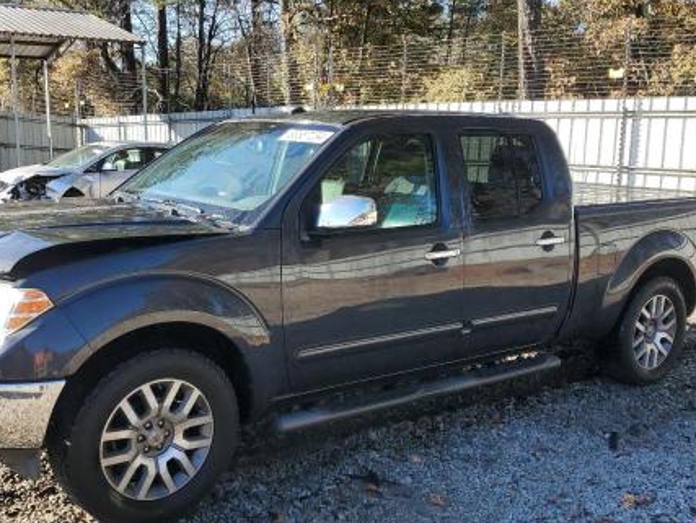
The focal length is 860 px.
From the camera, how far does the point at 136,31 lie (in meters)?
33.6

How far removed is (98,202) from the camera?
4.74 m

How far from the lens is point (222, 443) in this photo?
3.88 m

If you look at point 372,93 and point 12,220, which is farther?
point 372,93

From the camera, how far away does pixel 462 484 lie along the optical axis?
14.5 ft

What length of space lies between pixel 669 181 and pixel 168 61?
24.4 m

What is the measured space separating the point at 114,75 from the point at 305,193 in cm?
3089

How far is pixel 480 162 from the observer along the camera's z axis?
513 cm

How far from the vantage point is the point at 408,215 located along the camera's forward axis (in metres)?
4.71

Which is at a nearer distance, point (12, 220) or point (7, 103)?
point (12, 220)

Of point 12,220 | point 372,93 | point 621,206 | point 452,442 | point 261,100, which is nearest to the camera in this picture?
point 12,220

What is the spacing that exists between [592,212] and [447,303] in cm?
146

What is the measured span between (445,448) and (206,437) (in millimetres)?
1588

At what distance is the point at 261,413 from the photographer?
418 cm

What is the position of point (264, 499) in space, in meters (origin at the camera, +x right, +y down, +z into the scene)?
(-0.40, 1.16, 4.14)

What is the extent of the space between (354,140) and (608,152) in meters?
11.5

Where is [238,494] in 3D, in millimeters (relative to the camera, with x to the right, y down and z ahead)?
(-537, 1146, 4173)

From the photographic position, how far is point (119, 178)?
15150mm

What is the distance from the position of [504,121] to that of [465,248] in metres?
0.96

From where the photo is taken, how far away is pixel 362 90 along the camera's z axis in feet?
67.1

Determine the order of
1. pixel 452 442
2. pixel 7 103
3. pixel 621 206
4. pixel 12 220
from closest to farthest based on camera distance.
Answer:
pixel 12 220
pixel 452 442
pixel 621 206
pixel 7 103

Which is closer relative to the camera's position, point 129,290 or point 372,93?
point 129,290

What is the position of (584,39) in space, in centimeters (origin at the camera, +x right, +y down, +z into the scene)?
(467, -438, 1760)
